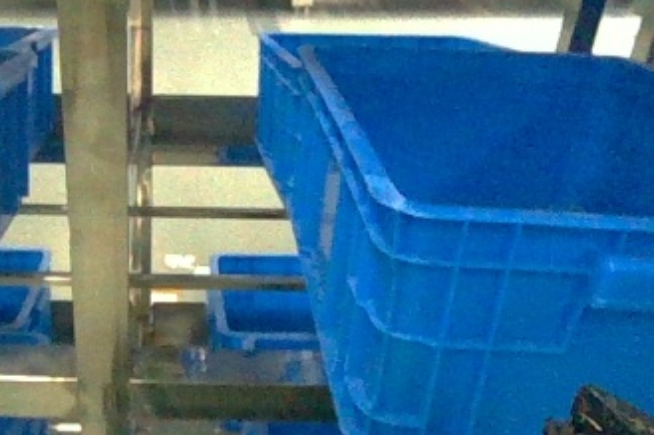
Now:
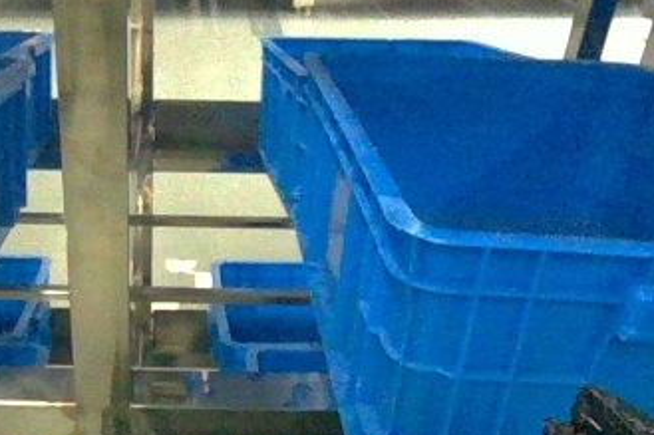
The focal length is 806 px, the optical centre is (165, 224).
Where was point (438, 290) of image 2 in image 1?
[420, 262]
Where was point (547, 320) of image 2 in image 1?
[524, 291]
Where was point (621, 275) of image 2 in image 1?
[591, 246]
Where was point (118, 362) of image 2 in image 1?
[118, 339]
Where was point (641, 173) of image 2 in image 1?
[625, 162]
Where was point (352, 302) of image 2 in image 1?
[342, 280]
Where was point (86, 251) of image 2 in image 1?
[88, 230]
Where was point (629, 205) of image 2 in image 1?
[614, 193]
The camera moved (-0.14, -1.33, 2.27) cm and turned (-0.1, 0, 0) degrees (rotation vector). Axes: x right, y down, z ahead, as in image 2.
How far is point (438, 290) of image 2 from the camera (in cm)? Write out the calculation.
Match in image 1: (420, 262)
Lens distortion: small
With the camera's turn undone = (420, 262) rotated by (0.1, 0, 0) degrees = (420, 261)
Shift in y = 261 - 290 = -29 px
Pixels from centre = 261 - 224 = 37 px
Depth = (focal length * move down - pixels from centre * move ahead) / shift = (806 * (-1.33) - 37 * 2.27) / (-29) = (-1071.98 - 83.99) / (-29) = -1155.97 / (-29) = 39.9 cm
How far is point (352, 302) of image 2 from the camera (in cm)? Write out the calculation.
Match in image 1: (342, 280)
Lens distortion: small
With the camera's turn undone = (342, 280) rotated by (0.1, 0, 0) degrees = (342, 279)
Shift in y = 279 - 302 = -23 px
Pixels from centre = 279 - 224 = 55 px
Depth = (focal length * move down - pixels from centre * move ahead) / shift = (806 * (-1.33) - 55 * 2.27) / (-23) = (-1071.98 - 124.85) / (-23) = -1196.83 / (-23) = 52.0 cm
